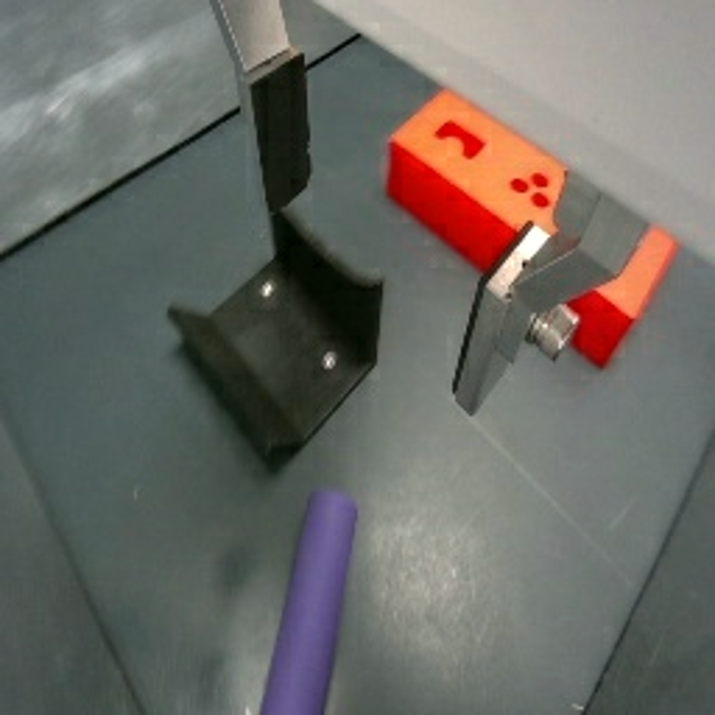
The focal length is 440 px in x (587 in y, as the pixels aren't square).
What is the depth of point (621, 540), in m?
0.29
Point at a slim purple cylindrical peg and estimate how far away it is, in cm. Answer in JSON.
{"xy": [303, 654], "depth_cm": 23.0}
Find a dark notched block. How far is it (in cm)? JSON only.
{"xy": [291, 344], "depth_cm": 34.7}
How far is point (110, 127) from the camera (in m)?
0.42
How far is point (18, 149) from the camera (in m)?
0.39
